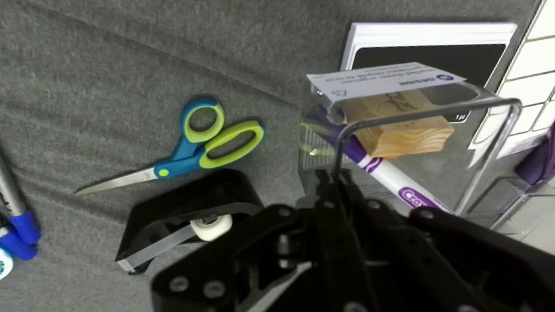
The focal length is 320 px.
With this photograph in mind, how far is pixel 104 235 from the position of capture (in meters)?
0.40

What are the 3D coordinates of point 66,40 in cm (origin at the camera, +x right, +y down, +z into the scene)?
(-16.6, -9.2, 24.9)

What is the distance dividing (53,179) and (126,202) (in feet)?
0.25

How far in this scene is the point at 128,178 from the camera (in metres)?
0.35

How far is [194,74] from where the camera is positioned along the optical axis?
0.970 ft

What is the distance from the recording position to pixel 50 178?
0.32 metres

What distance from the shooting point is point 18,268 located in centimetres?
39.1

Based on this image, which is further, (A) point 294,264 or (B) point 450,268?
(A) point 294,264

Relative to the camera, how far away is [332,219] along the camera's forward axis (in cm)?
11.5

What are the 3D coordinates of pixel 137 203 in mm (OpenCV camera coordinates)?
(-168, 54, 378)

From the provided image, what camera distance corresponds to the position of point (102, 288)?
18.20 inches

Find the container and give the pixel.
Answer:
(429, 115)

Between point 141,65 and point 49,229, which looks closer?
point 141,65

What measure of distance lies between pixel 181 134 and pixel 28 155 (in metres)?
0.14

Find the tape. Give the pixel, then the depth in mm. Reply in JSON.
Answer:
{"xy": [187, 195], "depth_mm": 362}

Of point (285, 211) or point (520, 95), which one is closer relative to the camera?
point (285, 211)

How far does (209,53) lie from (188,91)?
43 mm

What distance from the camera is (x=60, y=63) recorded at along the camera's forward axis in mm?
259

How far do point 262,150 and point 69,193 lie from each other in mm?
214
